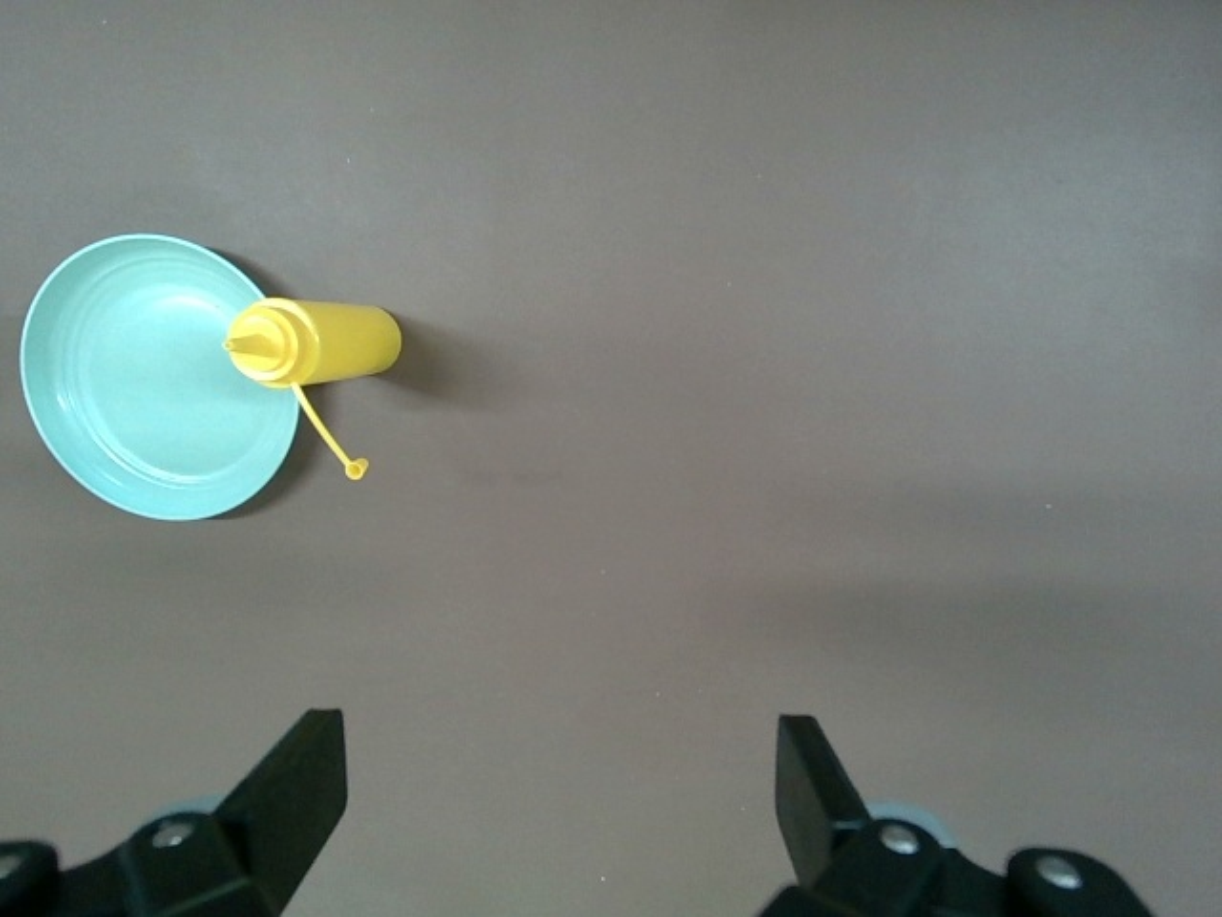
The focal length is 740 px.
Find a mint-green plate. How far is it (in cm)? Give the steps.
Pixel: (142, 405)
Endpoints: (108, 238), (198, 517)
Apparent size = √((198 - 108)² + (517 - 238)²) = 293 px
True size ≈ 19.8 cm
Distance from the camera = focal length × true size / apparent size = 740 × 19.8 / 293 = 50.0 cm
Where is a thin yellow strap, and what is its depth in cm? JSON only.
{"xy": [354, 467], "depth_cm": 41.7}
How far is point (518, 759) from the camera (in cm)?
57.9
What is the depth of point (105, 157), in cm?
50.8
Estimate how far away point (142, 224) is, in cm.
51.4
